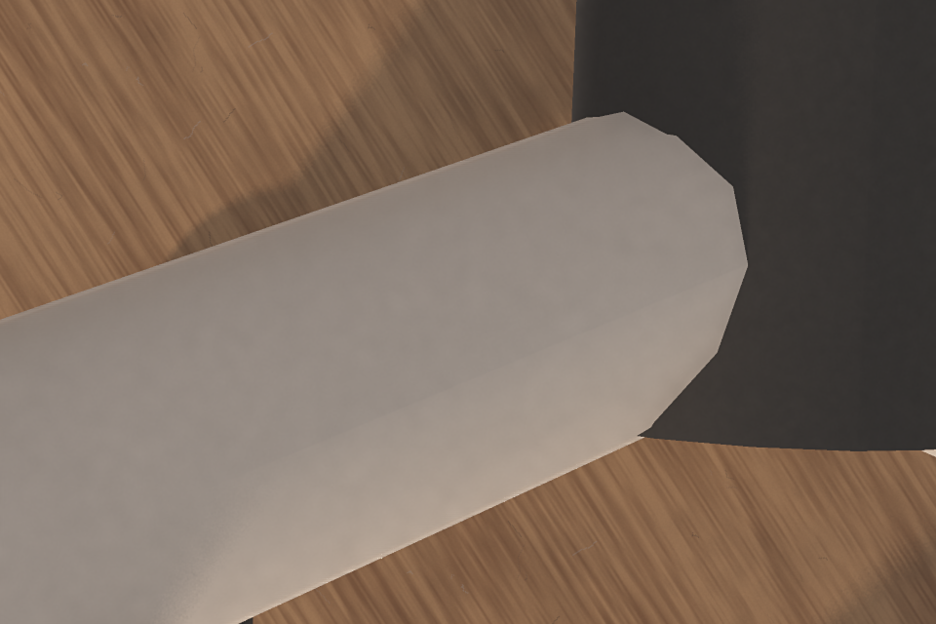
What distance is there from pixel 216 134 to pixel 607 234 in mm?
376

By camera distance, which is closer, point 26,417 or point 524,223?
point 26,417

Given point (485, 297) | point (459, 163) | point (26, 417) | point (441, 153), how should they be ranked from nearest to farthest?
point (26, 417), point (485, 297), point (459, 163), point (441, 153)

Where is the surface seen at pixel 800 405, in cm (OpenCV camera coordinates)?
(6.9, 1.9, 26.8)

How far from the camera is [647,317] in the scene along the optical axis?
0.26 meters

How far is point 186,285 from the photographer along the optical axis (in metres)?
0.24

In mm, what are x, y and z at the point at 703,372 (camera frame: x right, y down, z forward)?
(50, 13, 273)

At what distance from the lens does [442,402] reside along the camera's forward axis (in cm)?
24.3

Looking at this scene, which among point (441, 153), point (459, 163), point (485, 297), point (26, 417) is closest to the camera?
point (26, 417)

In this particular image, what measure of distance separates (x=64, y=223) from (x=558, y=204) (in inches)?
15.62

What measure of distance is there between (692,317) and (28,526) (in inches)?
5.30

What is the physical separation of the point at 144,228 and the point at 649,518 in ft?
0.89

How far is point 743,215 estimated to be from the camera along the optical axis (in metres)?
0.27

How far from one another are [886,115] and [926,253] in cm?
3.1

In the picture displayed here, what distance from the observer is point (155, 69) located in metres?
0.60

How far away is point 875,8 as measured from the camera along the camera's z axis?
0.876 feet

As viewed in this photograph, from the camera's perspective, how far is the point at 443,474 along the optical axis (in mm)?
248

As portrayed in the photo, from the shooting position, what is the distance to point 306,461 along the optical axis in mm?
234

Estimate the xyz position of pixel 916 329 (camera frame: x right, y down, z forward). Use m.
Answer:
(0.095, 0.004, 0.274)

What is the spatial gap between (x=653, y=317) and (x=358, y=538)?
0.07 meters

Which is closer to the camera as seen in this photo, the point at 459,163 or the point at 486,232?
the point at 486,232

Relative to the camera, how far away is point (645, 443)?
23.66 inches

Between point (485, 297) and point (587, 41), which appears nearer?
point (485, 297)
